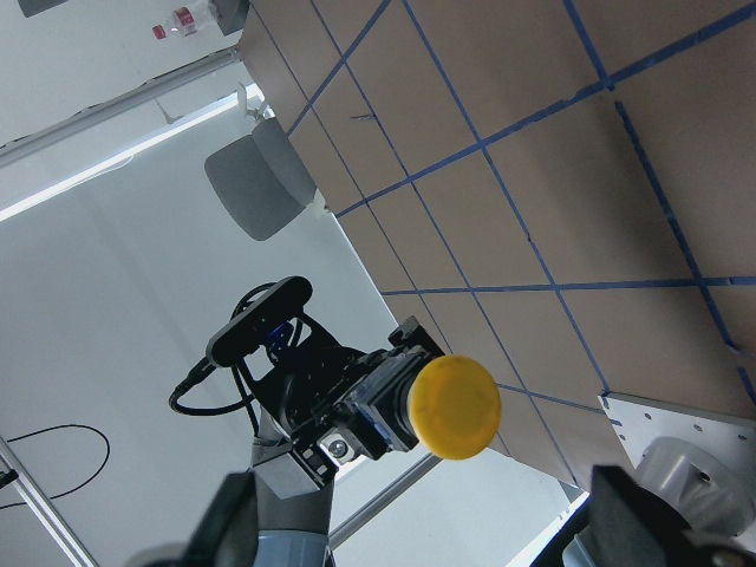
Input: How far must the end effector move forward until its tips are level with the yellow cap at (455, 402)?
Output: About 5.9 cm along the axis.
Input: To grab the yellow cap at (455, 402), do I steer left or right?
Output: Right, no doubt.
